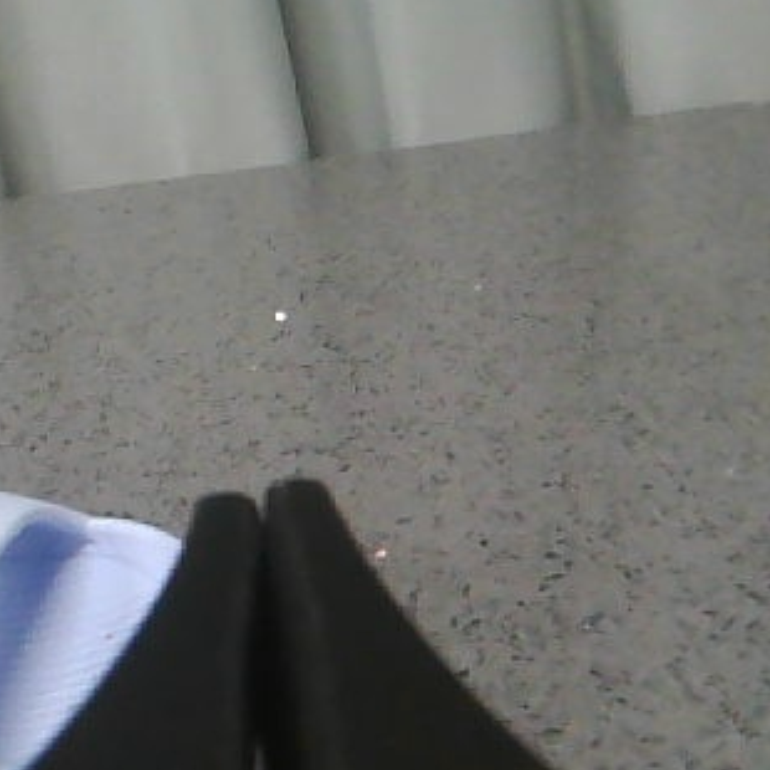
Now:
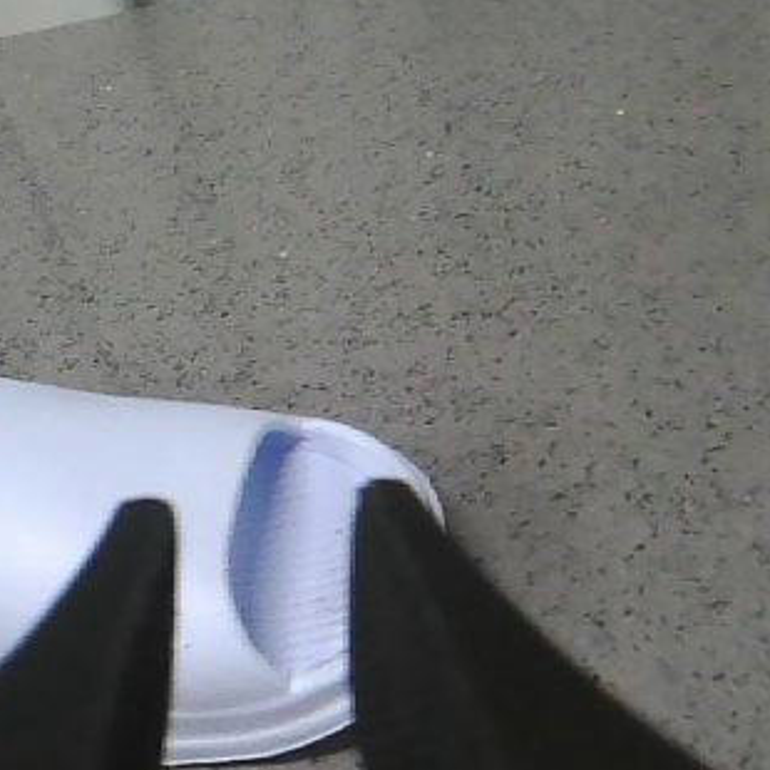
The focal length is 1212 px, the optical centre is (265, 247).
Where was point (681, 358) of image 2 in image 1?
[524, 493]
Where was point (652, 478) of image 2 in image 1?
[482, 604]
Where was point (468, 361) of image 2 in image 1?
hidden
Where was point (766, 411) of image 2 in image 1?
[612, 541]
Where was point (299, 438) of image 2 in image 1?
[82, 541]
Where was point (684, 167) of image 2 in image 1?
[538, 331]
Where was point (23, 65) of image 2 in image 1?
out of view
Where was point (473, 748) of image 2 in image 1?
on the gripper
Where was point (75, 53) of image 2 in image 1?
out of view
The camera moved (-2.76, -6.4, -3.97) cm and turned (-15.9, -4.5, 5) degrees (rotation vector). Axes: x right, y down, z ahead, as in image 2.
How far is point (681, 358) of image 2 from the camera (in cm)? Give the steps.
Match in image 1: (524, 493)
Lens distortion: small
With the camera's turn undone = (524, 493) rotated by (15.9, 4.5, -5) degrees = (627, 127)
Disparity in y = 127 - 358 = -231 px
Pixels from centre = 127 - 247 = -120 px
Depth = (focal length * move down - pixels from centre * move ahead) / disparity = (1212 * (-6.4) - (-120) * (-3.97)) / (-231) = (-7756.8 - 476.4) / (-231) = -8233.2 / (-231) = 35.6 cm
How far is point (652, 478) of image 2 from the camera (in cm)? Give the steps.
Match in image 1: (482, 604)
Lens distortion: small
With the camera's turn undone = (482, 604) rotated by (15.9, 4.5, -5) degrees = (587, 238)
Disparity in y = 238 - 478 = -240 px
Pixels from centre = 238 - 247 = -9 px
Depth = (focal length * move down - pixels from centre * move ahead) / disparity = (1212 * (-6.4) - (-9) * (-3.97)) / (-240) = (-7756.8 - 35.73) / (-240) = -7792.53 / (-240) = 32.5 cm
